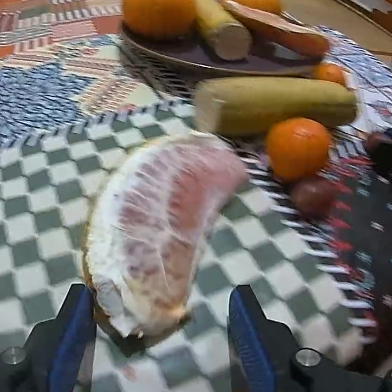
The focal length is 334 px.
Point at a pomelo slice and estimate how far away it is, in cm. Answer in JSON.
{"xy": [163, 228], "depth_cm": 13.6}
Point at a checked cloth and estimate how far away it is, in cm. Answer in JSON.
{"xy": [0, 239], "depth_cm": 15.1}
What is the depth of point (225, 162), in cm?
16.9
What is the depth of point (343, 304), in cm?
13.2
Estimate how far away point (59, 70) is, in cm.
26.2
